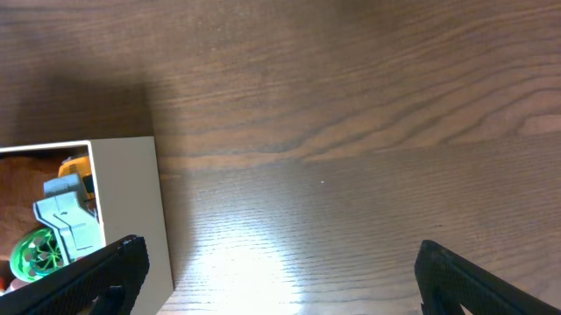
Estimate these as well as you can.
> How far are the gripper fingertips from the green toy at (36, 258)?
The gap is 0.287 m.
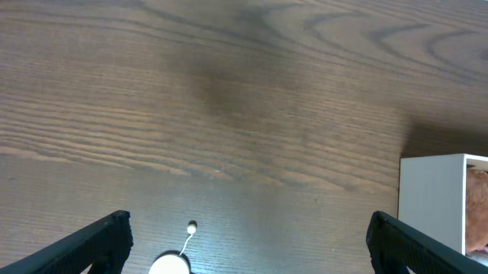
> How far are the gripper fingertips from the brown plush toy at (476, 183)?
The gap is 0.335 m.
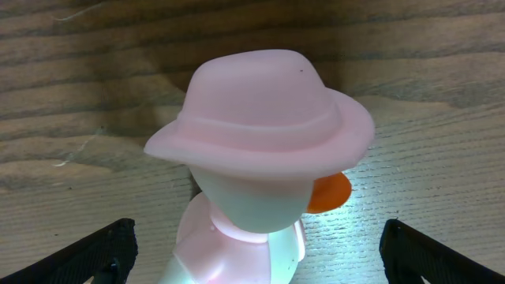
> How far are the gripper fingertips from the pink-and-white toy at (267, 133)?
The gap is 0.047 m.
